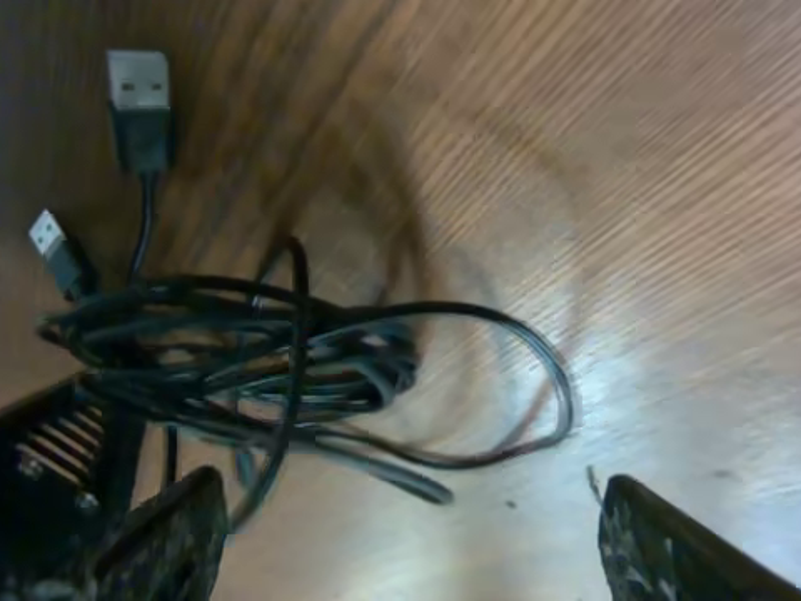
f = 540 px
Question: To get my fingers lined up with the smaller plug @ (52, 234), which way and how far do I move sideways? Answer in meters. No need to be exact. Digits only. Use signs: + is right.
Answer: -0.13

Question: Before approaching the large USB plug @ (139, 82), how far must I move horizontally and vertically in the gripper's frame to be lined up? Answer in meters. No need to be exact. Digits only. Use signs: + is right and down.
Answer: [-0.07, -0.06]

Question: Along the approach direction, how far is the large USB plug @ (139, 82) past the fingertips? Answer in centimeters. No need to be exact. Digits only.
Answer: 7

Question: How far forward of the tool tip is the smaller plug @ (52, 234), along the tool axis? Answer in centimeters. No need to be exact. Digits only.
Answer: 11

